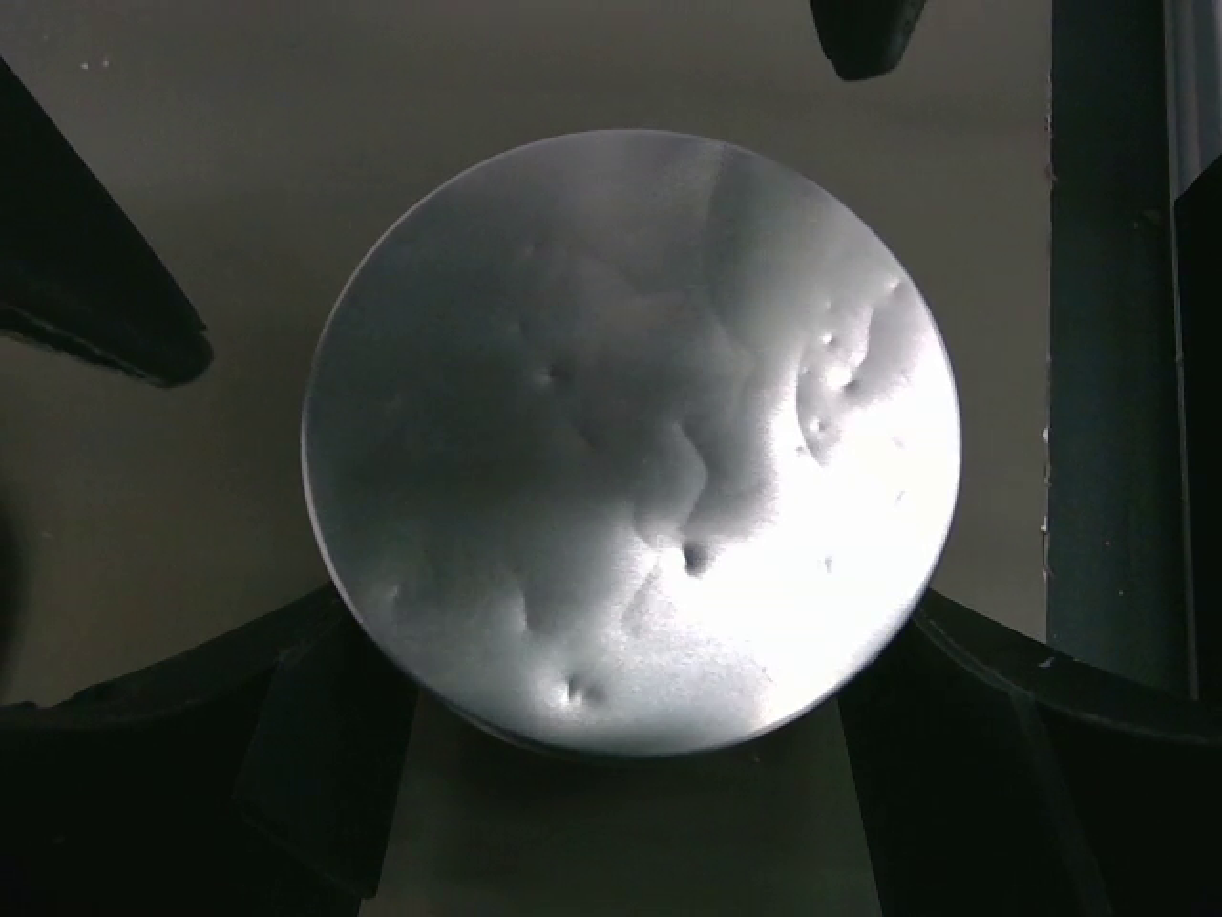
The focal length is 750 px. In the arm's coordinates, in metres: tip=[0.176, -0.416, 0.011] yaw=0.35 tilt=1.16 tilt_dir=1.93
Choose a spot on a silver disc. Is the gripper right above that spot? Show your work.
Silver disc: at (631, 430)
Where the gripper would land: (625, 555)
Offset right in the image ≈ 0.004 m
Offset up in the image ≈ 0.005 m
Image right, in the arm's axes = (cos(yaw), sin(yaw)) = (cos(0.35), sin(0.35)) = (0.939, 0.343)
Image up, in the arm's axes = (-sin(yaw), cos(yaw)) = (-0.343, 0.939)
Move = offset right * image right + offset up * image up = 0.004 * (0.939, 0.343) + 0.005 * (-0.343, 0.939) = (0.002, 0.006) m
Target = tip + move = (0.176, -0.416) + (0.002, 0.006) = (0.178, -0.410) m
Length of the move = sqrt(0.002^2 + 0.006^2) = 0.006 m
Lined up (within 0.02 m)? 0.006 < 0.02, so yes
